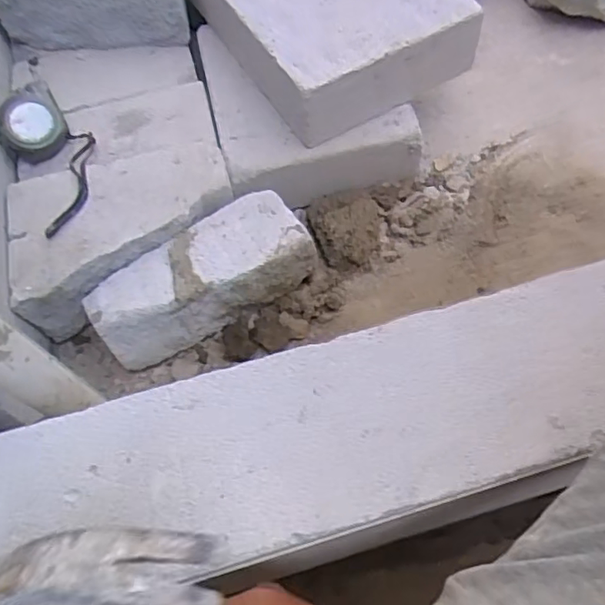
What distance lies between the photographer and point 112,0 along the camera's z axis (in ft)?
2.011

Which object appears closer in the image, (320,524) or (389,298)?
(320,524)

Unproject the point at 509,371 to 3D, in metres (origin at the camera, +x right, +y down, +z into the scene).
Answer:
(0.113, 0.037, 0.327)

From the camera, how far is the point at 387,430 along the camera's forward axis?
31.7cm

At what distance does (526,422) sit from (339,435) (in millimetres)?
98

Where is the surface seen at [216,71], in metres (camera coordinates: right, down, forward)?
(-0.092, -0.248, 0.628)

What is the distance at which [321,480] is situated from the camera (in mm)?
307

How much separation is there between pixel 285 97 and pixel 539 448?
1.263 feet

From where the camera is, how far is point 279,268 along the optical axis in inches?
20.35

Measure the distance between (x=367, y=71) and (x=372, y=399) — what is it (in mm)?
329

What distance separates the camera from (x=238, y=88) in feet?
2.027

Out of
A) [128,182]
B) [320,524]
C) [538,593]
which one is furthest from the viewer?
[128,182]

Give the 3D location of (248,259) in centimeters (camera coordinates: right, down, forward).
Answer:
(-4.7, -3.8, 51.0)

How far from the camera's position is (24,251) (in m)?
0.509

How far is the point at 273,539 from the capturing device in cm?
29.7

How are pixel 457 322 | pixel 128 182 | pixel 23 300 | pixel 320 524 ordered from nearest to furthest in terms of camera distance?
pixel 320 524
pixel 457 322
pixel 23 300
pixel 128 182

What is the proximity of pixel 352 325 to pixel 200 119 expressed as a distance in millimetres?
258

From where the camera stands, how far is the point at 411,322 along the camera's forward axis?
343 mm

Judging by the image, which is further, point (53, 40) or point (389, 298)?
point (53, 40)

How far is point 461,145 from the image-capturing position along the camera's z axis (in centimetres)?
66.4

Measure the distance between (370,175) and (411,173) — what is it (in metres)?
0.045

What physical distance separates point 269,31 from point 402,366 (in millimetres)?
364

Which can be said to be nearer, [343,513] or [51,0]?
[343,513]
